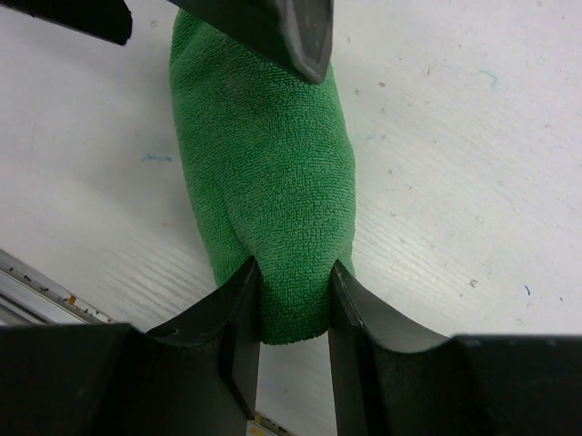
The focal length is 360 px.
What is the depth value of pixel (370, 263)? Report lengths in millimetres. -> 191
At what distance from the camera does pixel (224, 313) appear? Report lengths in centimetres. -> 8.8
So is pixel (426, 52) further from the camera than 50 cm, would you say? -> No
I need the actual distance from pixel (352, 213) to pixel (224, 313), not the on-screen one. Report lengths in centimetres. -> 7.3
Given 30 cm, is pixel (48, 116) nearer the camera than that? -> Yes
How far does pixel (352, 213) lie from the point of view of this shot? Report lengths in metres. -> 0.143
